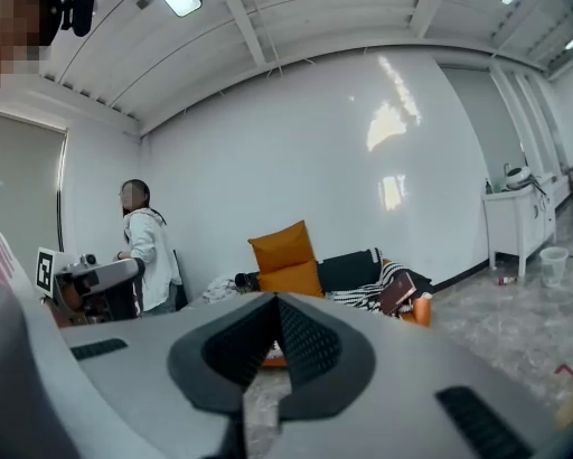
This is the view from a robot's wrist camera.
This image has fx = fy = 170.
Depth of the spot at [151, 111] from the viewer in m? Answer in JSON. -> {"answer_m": 1.44}
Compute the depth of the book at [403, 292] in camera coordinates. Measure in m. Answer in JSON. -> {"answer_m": 0.81}
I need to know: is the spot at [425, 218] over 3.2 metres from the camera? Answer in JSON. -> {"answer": false}
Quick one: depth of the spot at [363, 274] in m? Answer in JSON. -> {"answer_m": 1.33}
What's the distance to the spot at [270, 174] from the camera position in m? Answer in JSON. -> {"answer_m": 1.49}
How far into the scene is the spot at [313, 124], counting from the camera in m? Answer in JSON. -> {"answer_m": 1.38}
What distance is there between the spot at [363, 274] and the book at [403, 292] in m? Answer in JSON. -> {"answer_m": 0.52}
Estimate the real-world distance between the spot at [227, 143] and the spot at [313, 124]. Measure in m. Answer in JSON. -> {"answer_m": 0.87}
